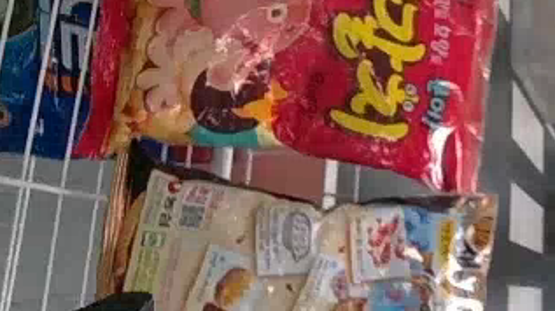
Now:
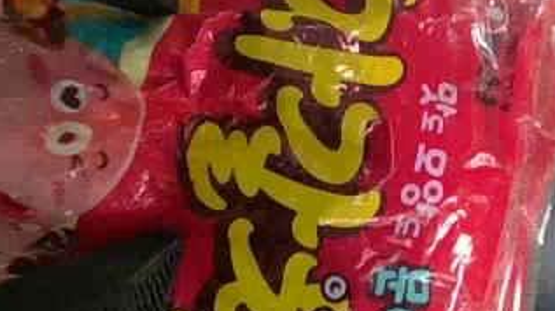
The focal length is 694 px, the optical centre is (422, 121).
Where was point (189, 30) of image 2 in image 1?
out of view
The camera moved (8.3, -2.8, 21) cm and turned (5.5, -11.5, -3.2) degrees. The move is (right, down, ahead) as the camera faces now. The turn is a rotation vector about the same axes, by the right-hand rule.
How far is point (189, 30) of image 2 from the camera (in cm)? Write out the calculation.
Same point in image 1: out of view, so can't triangulate
Estimated depth: about 17.0 cm
